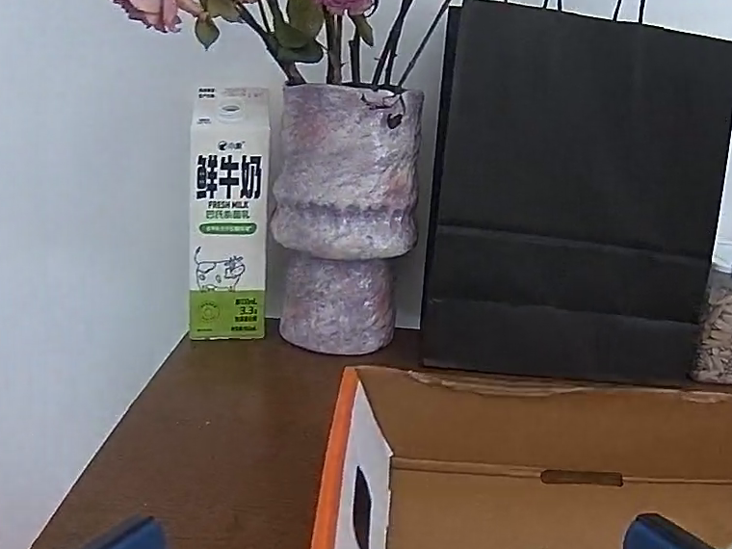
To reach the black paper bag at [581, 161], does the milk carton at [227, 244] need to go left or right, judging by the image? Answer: right
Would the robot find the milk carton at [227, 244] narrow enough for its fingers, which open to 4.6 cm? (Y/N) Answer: N
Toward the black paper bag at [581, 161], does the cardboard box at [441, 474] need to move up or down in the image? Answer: up
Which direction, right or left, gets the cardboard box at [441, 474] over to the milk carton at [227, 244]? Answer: left
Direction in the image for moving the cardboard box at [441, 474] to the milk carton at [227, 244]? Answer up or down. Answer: up
